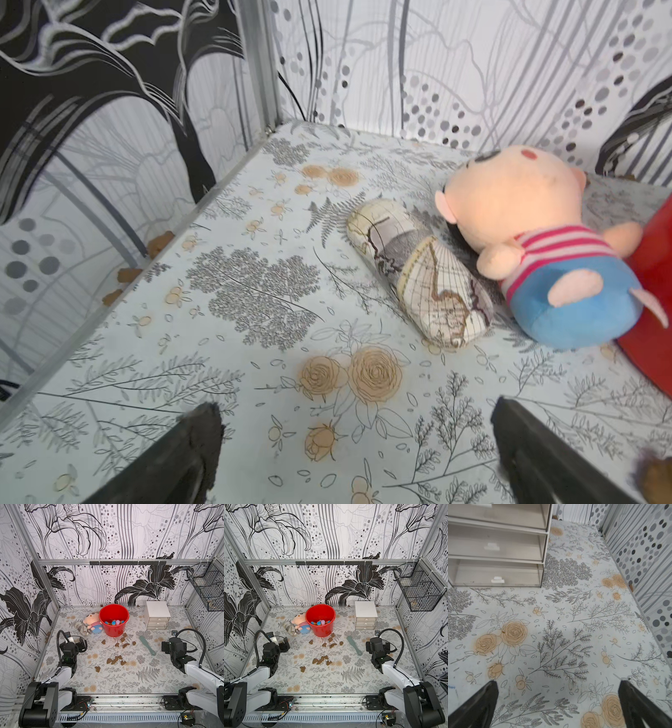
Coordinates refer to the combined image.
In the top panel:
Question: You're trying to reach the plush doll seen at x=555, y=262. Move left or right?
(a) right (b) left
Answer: (a) right

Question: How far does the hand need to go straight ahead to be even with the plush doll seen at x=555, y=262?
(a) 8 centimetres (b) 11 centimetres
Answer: (b) 11 centimetres

